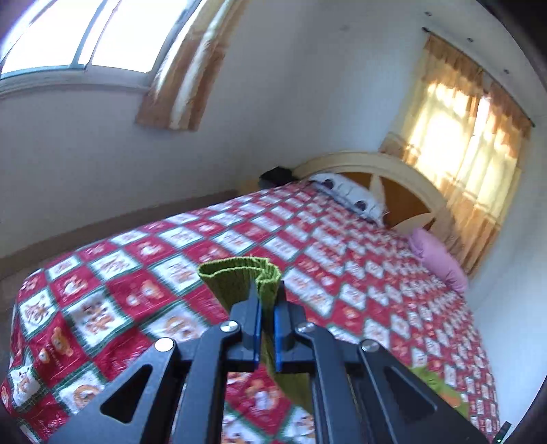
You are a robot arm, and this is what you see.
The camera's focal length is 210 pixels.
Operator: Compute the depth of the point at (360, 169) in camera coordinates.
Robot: 1570 mm from the camera.
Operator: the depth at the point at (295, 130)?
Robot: The point at (295, 130) sits about 1766 mm away.
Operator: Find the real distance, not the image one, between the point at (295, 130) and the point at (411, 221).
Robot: The distance is about 1318 mm.
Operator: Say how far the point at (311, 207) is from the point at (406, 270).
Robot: The distance is about 605 mm.
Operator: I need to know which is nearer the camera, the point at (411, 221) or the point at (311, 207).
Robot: It's the point at (311, 207).
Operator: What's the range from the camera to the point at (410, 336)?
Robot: That's 453 mm.
